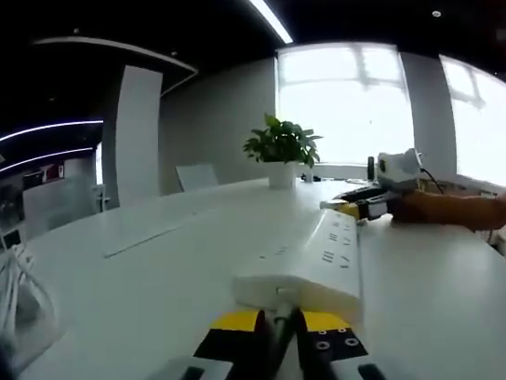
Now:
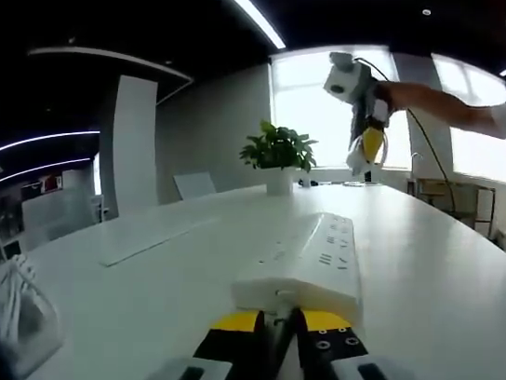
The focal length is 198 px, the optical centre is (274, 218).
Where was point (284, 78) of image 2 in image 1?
[289, 73]
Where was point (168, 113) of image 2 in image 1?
[172, 104]
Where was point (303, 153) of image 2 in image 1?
[307, 148]
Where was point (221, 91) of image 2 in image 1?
[226, 84]
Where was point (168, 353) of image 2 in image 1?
[168, 348]
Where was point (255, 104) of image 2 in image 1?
[260, 98]
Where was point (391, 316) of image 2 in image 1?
[391, 317]
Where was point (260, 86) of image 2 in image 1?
[266, 80]
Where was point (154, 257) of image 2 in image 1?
[155, 249]
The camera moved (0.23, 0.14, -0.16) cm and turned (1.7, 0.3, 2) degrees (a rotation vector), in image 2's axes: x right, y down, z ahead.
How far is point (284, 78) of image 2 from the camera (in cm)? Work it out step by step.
Same point in image 1: (289, 73)
Lens distortion: too large to triangulate
Depth by eye: about 213.0 cm
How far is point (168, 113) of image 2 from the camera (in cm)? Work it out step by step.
Same point in image 1: (172, 104)
Lens distortion: too large to triangulate
Depth by eye: about 279.9 cm
